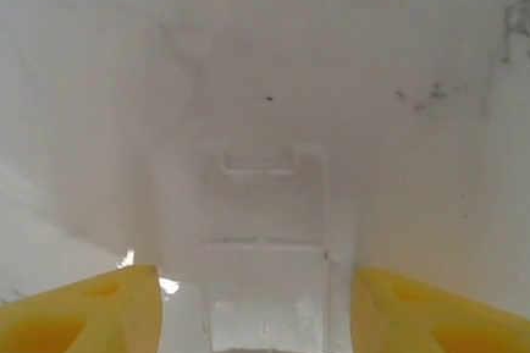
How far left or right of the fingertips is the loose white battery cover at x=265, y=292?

right: 0.2 cm

